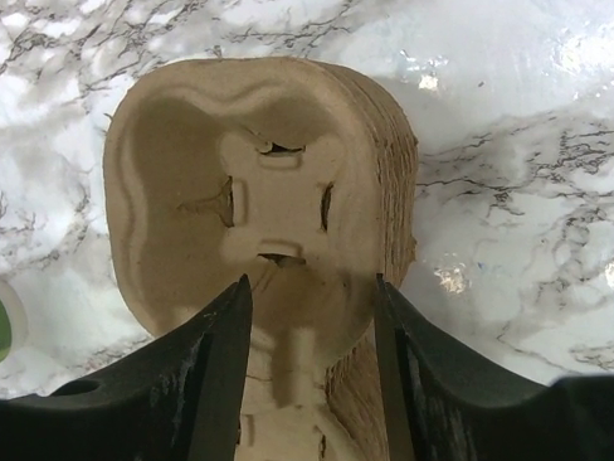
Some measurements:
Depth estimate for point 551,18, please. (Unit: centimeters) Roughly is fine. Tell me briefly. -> Point 551,18 appears at a camera distance of 19 centimeters.
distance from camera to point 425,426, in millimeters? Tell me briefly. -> The camera sees point 425,426 at a depth of 71 millimeters.
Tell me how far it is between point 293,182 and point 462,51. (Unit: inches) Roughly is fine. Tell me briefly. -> From point 293,182 to point 462,51 it is 4 inches.
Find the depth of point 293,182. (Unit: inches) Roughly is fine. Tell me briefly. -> The depth of point 293,182 is 8 inches.
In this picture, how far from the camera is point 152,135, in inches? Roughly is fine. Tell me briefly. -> In camera coordinates, point 152,135 has a depth of 7 inches.
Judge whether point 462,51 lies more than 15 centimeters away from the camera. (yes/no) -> Yes.
